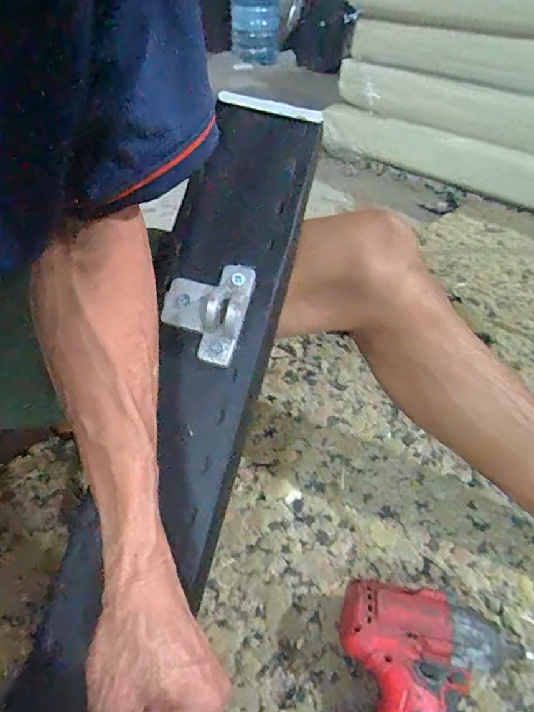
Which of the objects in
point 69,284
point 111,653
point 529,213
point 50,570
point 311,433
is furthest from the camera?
point 529,213

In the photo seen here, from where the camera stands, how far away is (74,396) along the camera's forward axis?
12.24 inches

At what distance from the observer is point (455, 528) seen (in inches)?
19.30

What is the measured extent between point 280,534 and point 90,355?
27.7cm

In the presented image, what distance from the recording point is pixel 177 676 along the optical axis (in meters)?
0.268

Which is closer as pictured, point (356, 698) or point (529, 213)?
point (356, 698)

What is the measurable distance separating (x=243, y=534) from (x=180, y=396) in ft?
0.607

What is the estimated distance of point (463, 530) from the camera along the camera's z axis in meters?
0.488

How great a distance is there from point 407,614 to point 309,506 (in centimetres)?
15.1

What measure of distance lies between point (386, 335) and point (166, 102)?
0.271 metres

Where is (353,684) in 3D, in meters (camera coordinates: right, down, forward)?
(0.070, 0.266, 0.379)

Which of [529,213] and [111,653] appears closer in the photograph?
[111,653]

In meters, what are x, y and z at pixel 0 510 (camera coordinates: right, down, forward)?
(-0.272, 0.158, 0.479)

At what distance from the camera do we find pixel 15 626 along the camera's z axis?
394 millimetres

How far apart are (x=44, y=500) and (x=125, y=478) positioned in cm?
24.1

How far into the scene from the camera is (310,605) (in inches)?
16.66

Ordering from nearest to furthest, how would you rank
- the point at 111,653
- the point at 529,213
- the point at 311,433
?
the point at 111,653 < the point at 311,433 < the point at 529,213

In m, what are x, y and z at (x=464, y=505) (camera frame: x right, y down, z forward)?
(0.216, 0.163, 0.512)

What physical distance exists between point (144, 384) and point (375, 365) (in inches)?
9.71

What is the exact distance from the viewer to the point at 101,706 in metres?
0.263

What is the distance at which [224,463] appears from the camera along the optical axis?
0.362m

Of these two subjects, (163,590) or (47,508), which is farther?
(47,508)

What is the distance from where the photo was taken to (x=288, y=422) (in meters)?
0.584
